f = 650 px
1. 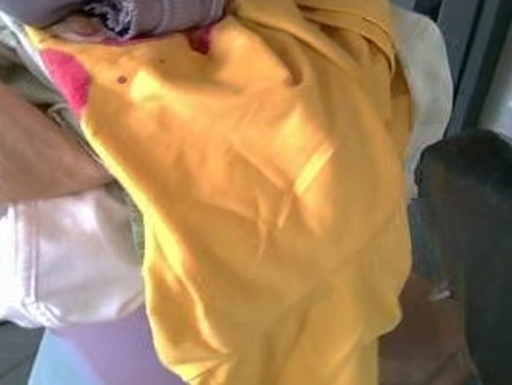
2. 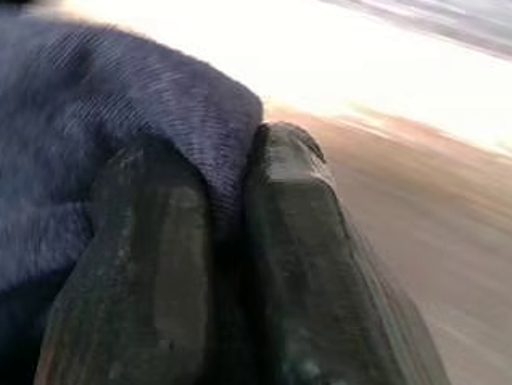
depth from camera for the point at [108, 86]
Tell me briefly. Maybe 0.087 m.
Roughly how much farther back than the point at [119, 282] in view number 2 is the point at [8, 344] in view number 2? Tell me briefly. Looks like 0.021 m.
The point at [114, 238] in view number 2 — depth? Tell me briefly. Somewhere near 0.067 m.
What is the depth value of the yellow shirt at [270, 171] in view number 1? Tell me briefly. Its depth is about 0.258 m.
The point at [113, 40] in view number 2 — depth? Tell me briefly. Its depth is about 0.088 m.
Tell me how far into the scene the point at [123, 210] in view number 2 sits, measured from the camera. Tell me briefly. Approximately 0.071 m.
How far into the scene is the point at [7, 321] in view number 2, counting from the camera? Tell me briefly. The depth is 0.082 m.
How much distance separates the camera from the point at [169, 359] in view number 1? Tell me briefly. About 0.274 m from the camera.
